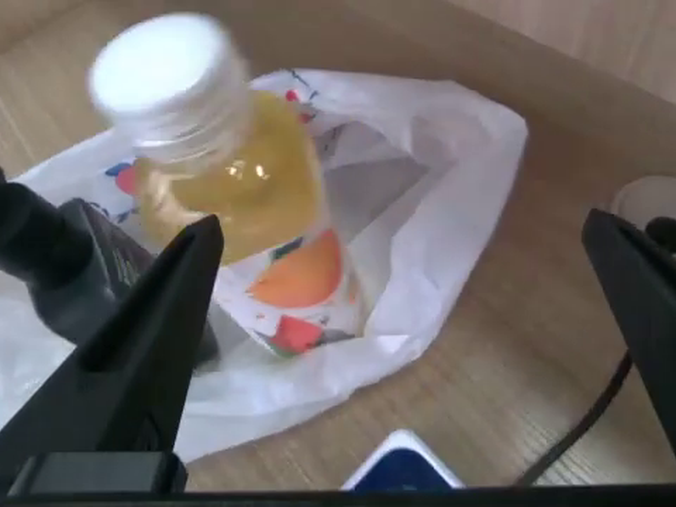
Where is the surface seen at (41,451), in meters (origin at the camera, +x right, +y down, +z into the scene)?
(-0.041, 0.027, 0.065)

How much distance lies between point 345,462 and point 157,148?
17.2 cm

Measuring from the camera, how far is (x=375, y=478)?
6.41 inches

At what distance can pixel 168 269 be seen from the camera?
0.325ft

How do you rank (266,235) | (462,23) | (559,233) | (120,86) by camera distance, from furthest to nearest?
(462,23) → (559,233) → (266,235) → (120,86)

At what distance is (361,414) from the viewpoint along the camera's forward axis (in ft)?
0.777

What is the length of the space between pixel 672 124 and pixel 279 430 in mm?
303

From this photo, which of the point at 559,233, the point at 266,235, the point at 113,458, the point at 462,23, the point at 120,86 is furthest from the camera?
the point at 462,23

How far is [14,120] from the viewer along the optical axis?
436mm

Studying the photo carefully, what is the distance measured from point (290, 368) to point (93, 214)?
0.375ft

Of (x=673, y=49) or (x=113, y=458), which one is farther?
(x=673, y=49)

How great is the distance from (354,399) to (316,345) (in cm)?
3.9

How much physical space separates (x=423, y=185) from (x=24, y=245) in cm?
20.1

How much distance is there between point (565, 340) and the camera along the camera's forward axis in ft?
0.767

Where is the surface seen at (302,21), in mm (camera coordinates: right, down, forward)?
(-33, -218, 432)

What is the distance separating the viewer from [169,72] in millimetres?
122

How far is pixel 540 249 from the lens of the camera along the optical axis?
26.3 cm

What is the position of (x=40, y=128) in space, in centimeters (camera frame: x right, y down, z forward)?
(-26.5, -11.1, 42.2)

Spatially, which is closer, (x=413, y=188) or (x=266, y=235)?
(x=266, y=235)

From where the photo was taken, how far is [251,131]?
140 millimetres

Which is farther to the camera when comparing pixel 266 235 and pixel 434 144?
pixel 434 144

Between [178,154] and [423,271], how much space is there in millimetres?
118

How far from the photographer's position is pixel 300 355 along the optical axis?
0.226 metres
